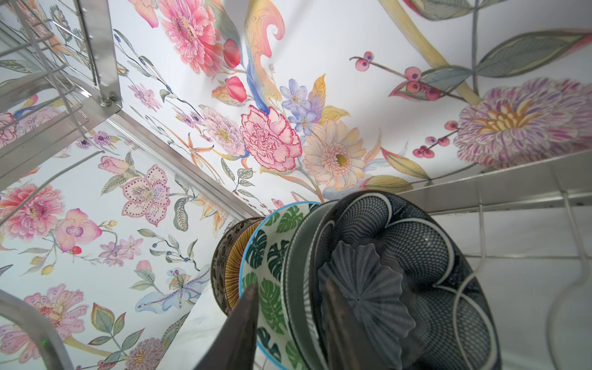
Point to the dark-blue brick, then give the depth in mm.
dark-blue brick not visible
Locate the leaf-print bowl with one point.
(272, 243)
